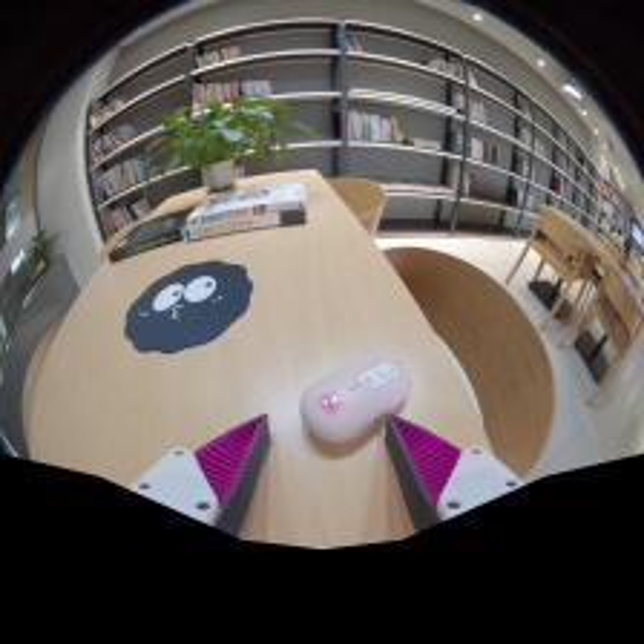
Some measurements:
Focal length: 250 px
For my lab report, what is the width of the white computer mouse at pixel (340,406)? 5.1 cm
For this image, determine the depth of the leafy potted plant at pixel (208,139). 45.4 cm
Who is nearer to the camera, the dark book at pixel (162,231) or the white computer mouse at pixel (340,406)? the white computer mouse
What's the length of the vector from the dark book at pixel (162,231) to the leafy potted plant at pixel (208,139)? 26.2 cm
